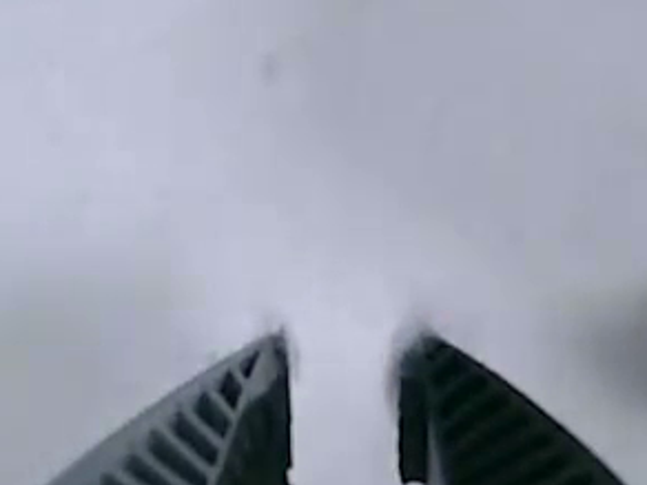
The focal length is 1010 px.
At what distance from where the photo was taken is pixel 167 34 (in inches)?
8.79

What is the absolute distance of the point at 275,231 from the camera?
21.3 centimetres

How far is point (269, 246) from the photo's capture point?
0.694 ft

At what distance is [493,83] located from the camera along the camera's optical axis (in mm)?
221

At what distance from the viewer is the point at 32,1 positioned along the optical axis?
22.4 cm

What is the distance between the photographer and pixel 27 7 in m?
0.223

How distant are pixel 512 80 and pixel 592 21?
0.024 metres

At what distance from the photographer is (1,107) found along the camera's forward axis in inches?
8.57

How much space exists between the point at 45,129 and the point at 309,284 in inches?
2.61

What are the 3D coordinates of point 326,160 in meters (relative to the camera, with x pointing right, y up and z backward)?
(0.001, 0.018, -0.217)

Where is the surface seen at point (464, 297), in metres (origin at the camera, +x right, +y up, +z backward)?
(0.029, -0.011, -0.210)

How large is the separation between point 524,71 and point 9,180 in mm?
114

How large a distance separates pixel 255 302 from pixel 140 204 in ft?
0.106

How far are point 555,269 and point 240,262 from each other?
0.066 m

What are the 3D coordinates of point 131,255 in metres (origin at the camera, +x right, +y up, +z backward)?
(-0.040, -0.003, -0.210)

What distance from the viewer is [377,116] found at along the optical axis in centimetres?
21.9

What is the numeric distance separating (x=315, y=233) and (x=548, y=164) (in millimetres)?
53

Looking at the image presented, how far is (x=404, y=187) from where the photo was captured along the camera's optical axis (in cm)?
21.6
